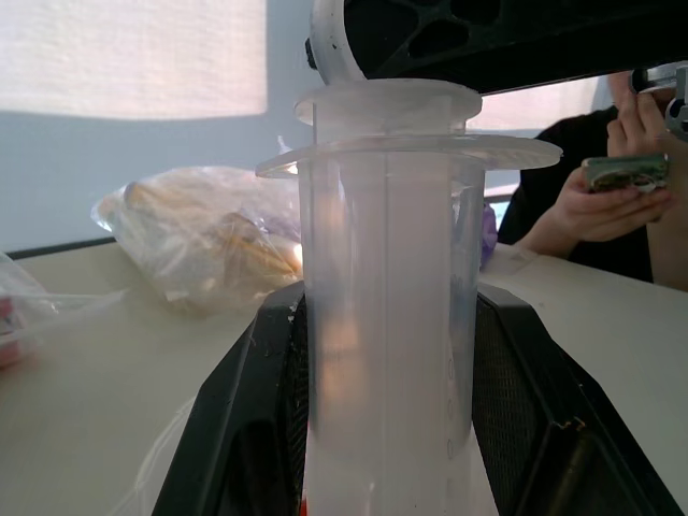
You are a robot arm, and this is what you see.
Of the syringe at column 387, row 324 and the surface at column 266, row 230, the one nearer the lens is the syringe at column 387, row 324.
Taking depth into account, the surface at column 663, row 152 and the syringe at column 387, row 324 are 20.6 inches apart.
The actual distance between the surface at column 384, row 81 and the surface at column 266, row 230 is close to 14.7 inches.
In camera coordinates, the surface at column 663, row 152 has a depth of 17.8 inches.
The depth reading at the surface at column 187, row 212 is 17.6 inches.
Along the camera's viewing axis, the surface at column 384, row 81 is 2.8 inches out.
